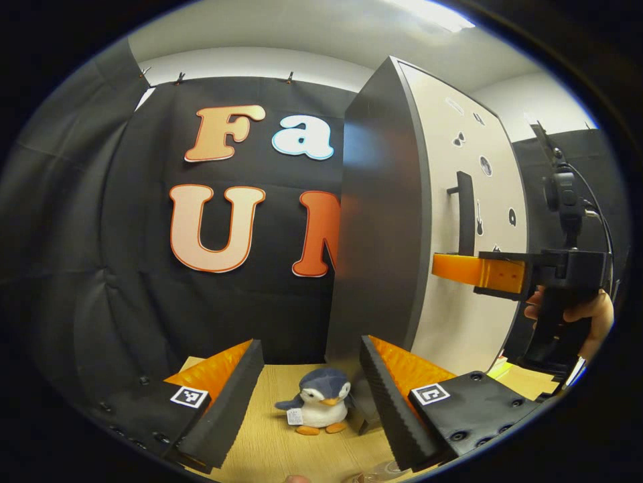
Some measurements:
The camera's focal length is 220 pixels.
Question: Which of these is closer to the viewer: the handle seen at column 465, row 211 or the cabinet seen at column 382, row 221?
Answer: The handle

